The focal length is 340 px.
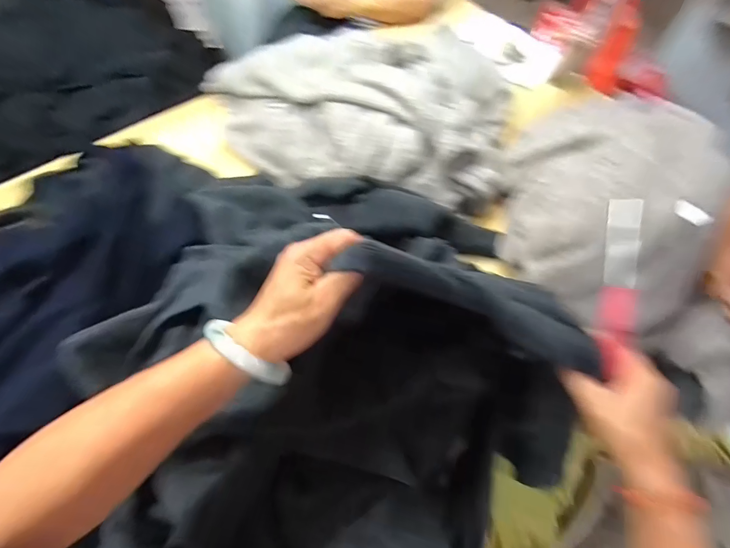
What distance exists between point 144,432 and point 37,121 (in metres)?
1.490

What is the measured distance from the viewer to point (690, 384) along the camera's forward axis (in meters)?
0.763

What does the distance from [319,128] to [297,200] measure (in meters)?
0.188

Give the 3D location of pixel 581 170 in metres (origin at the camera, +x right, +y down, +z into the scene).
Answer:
(0.395, -0.189, 0.624)

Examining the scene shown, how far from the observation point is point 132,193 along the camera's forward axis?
57.7cm

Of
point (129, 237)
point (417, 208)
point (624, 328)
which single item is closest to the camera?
point (624, 328)

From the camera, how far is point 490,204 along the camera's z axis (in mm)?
725

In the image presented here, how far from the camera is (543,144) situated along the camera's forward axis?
2.269ft

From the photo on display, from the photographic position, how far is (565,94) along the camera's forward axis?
943 millimetres

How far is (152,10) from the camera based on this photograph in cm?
147.8

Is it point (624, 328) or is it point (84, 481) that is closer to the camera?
point (84, 481)

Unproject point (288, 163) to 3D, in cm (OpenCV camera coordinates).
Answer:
(-16.3, -23.5, 73.0)

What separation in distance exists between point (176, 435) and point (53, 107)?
1.463 m

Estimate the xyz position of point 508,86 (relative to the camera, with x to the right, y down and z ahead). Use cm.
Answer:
(35.8, -46.9, 85.3)

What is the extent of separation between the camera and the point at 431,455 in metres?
0.370

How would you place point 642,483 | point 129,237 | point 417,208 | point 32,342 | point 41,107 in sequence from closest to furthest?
point 642,483 < point 32,342 < point 129,237 < point 417,208 < point 41,107

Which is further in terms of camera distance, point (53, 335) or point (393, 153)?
point (393, 153)

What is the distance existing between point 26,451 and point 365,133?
60.0cm

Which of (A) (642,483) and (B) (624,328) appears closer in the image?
(A) (642,483)

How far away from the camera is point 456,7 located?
103.4 centimetres

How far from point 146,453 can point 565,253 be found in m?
0.651

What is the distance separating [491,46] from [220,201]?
0.890 m

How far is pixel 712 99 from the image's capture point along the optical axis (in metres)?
1.277
